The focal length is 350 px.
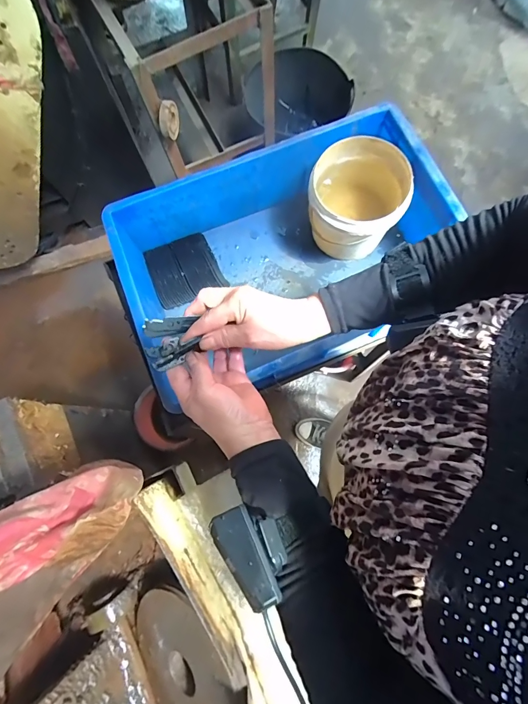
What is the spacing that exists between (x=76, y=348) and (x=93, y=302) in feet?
0.598

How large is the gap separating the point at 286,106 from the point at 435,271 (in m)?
1.414

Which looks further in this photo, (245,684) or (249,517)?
(245,684)

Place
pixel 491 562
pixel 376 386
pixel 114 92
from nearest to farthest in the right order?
pixel 491 562 → pixel 376 386 → pixel 114 92

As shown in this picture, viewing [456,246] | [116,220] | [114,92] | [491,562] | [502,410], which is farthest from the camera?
[114,92]

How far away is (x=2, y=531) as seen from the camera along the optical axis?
0.342 metres

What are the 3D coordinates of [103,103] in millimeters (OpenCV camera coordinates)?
(-440, -684, 947)

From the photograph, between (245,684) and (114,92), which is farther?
(114,92)

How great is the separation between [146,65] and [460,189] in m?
1.367

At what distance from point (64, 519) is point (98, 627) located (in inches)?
8.04

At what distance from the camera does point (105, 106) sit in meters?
0.959

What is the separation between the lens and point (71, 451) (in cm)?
70.3

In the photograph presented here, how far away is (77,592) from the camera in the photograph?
0.548m

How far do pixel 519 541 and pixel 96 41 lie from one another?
1604mm

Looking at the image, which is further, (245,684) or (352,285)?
(245,684)

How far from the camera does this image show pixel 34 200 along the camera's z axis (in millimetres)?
994

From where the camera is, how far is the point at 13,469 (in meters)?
0.552

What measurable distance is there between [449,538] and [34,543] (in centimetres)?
39.0

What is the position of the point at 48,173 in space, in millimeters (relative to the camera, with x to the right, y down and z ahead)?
(-686, -573, 1107)

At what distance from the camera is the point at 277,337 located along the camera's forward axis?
0.352 m

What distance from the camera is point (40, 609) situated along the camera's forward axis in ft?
1.380

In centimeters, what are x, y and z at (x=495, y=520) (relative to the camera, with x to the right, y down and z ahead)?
(11.5, 8.3, 17.8)

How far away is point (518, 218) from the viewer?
289 mm
